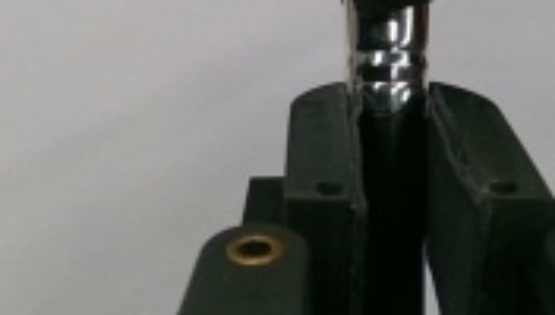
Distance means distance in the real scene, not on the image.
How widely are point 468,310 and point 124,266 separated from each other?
0.681ft

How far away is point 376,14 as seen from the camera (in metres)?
0.09

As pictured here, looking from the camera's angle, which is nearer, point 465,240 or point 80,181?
point 465,240

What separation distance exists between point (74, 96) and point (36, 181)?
57 millimetres

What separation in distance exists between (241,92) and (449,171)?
10.47 inches

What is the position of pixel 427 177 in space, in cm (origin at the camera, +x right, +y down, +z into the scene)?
(2.0, 0.3, 8.9)

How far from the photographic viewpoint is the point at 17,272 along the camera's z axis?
26.6 centimetres

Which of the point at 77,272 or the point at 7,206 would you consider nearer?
the point at 77,272

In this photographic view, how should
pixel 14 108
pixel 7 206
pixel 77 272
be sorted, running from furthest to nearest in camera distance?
pixel 14 108
pixel 7 206
pixel 77 272

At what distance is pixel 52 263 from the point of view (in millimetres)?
269

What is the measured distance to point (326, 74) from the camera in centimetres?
35.4

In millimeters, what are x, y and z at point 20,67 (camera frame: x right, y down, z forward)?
(-131, -47, 356)

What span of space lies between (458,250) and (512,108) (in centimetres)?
27.3

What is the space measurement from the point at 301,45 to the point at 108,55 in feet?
0.34

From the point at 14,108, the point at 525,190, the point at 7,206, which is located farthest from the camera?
the point at 14,108

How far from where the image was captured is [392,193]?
0.291ft

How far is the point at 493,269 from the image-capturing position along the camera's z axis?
0.245 feet

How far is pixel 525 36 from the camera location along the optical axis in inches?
14.93

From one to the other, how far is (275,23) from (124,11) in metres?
0.09

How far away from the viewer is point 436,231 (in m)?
0.09

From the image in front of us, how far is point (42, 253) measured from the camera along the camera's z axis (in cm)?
27.2

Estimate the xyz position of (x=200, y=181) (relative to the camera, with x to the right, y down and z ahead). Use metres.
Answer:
(-0.033, 0.010, 0.299)
